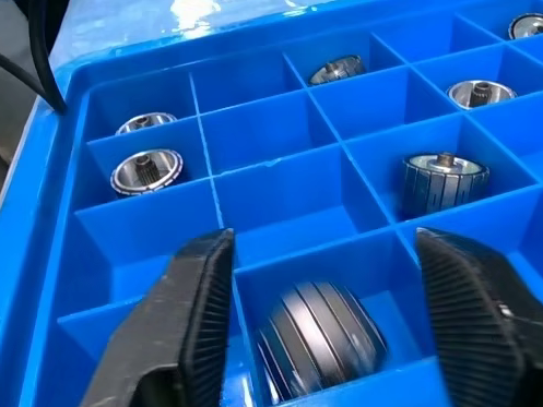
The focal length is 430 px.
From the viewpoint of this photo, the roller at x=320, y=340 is 11.8 centimeters away.
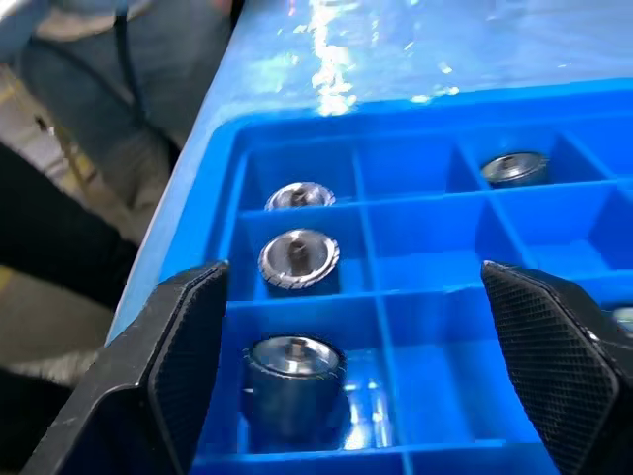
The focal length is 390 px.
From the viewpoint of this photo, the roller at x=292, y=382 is 11.8 centimeters away.
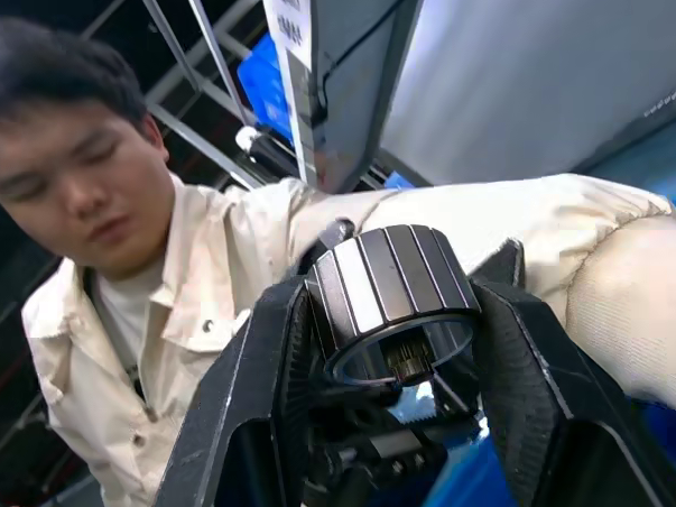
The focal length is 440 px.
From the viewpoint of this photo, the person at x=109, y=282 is 49.2 centimeters away.
